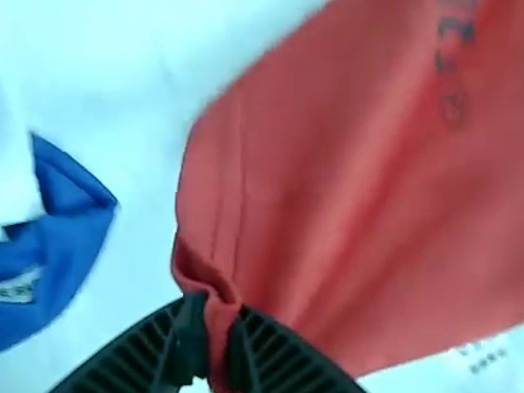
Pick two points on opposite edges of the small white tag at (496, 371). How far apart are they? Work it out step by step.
Physical size ≈ 2.7 cm
Edge pixels: (468, 392), (520, 355)
Size in the image = √((520 - 468)² + (392 - 355)²) = 64 px
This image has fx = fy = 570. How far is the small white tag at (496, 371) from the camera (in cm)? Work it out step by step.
Distance from the camera = focal length × physical size / size in the image = 570 × 2.7 / 64 = 24.0 cm
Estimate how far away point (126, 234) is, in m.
0.22
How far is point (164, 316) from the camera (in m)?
0.12
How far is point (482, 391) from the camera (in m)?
0.25
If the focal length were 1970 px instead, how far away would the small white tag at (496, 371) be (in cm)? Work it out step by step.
Distance from the camera = focal length × physical size / size in the image = 1970 × 2.7 / 64 = 83.1 cm
